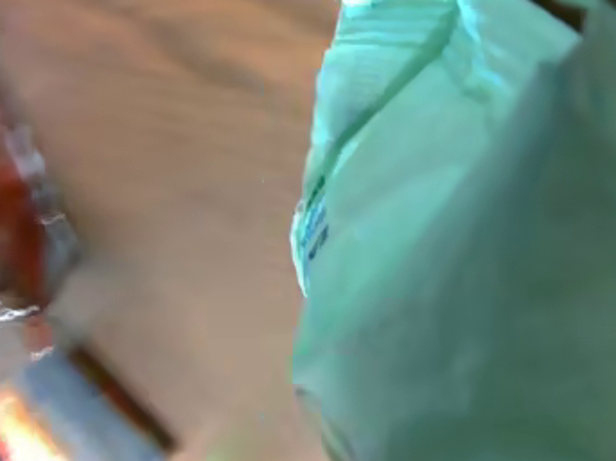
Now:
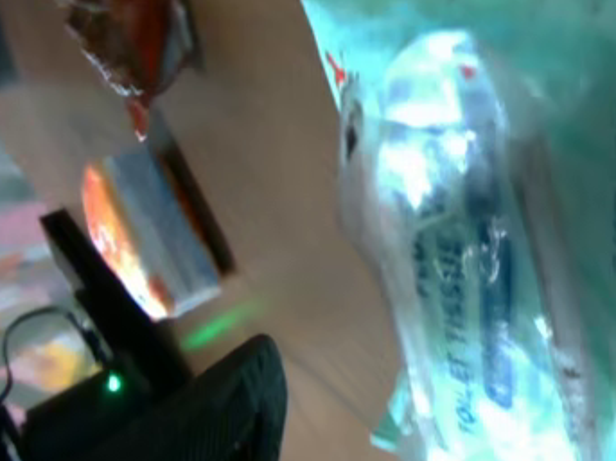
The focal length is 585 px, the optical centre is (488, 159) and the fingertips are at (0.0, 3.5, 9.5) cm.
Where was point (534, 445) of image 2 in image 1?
out of view
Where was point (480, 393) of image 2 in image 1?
out of view
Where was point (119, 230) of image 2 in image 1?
[45, 446]
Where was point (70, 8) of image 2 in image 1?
out of view
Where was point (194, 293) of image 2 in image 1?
out of view
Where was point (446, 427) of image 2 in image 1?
out of view
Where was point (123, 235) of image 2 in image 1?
[50, 450]
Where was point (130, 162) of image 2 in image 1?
[42, 370]
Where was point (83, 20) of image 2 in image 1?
out of view
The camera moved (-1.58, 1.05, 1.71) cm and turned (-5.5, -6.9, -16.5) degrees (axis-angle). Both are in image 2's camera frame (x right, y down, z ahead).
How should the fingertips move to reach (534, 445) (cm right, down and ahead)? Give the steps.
In image 1: out of view, so can't triangulate
Depth ~ 8.4 cm
Right of the camera = (x - centre x) * depth / focal length = (534 - 488) * 8.4 / 585 = 0.7 cm
Down from the camera = (y - centre y) * depth / focal length = (445 - 159) * 8.4 / 585 = 4.1 cm
Offset = (right, down, depth) - fingertips = (0.7, 4.1, 8.4) - (0.0, 3.5, 9.5) = (0.7, 0.6, -1.1) cm
Would closing now pinch that exact spot? yes
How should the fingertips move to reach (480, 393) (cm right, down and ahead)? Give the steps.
In image 1: out of view, so can't triangulate
Depth ~ 8.2 cm
Right of the camera = (x - centre x) * depth / focal length = (480 - 488) * 8.2 / 585 = -0.1 cm
Down from the camera = (y - centre y) * depth / focal length = (393 - 159) * 8.2 / 585 = 3.3 cm
Offset = (right, down, depth) - fingertips = (-0.1, 3.3, 8.2) - (0.0, 3.5, 9.5) = (-0.1, -0.2, -1.3) cm
Would closing now pinch that exact spot? yes
